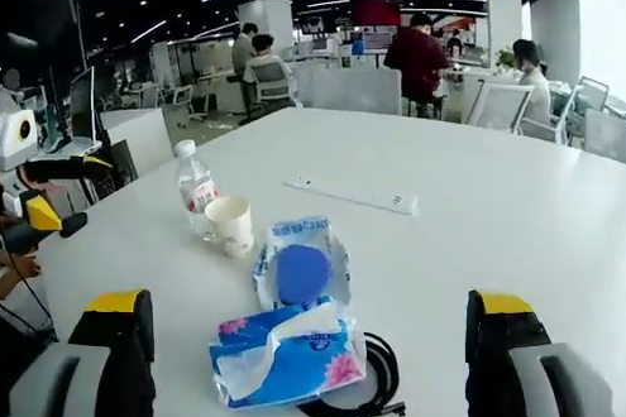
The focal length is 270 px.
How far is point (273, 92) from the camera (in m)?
3.099
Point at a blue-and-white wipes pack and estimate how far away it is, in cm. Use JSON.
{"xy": [287, 354], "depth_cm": 20.9}
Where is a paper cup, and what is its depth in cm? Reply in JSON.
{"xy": [234, 230], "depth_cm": 37.3}
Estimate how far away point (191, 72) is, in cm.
488.6
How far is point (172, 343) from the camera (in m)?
0.264
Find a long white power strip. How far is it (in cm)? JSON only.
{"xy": [397, 202], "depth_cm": 49.9}
